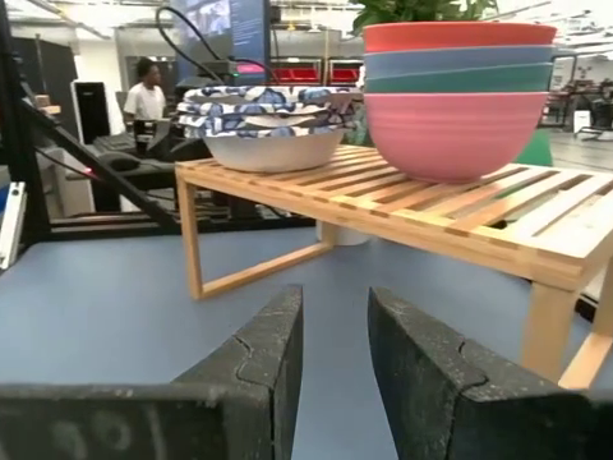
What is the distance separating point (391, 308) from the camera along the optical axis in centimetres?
8.7

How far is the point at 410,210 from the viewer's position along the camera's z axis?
28.0 centimetres

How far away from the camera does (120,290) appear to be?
1.902 ft

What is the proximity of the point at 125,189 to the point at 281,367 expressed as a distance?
0.781 metres

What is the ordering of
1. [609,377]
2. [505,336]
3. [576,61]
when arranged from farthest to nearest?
[576,61]
[505,336]
[609,377]

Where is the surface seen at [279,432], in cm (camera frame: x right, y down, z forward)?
(-0.5, 3.4, 6.9)

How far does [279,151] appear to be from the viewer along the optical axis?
1.264ft

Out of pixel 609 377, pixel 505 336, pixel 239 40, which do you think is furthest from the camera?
pixel 239 40

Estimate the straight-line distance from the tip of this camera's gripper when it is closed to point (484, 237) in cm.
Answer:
15.4

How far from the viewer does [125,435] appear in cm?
3.4

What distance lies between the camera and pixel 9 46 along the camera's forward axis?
0.658 meters

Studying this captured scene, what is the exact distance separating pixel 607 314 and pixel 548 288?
0.765 ft

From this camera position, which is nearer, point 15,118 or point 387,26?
point 387,26

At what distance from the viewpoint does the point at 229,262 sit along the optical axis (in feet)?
2.186

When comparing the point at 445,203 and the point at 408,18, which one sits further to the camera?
the point at 408,18

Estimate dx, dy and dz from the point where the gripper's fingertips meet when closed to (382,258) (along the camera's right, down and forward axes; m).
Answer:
(0.113, 0.028, 0.557)

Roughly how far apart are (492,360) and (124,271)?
25.96 inches

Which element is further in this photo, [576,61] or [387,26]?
[576,61]

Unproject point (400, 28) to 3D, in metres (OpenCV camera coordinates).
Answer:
(0.069, -0.148, 0.302)

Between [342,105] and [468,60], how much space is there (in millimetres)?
124

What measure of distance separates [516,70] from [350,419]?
29.2 centimetres

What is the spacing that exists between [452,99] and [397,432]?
0.872 feet

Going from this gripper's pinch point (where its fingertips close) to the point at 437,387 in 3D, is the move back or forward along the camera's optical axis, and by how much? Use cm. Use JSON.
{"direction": "back", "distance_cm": 4.6}

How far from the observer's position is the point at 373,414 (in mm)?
345

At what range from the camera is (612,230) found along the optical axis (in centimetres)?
24.3

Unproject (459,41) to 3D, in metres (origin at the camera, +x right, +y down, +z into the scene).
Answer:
(0.105, -0.130, 0.284)

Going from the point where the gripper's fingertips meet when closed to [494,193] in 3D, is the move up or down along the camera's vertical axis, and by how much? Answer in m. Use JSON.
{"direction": "up", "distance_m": 0.046}
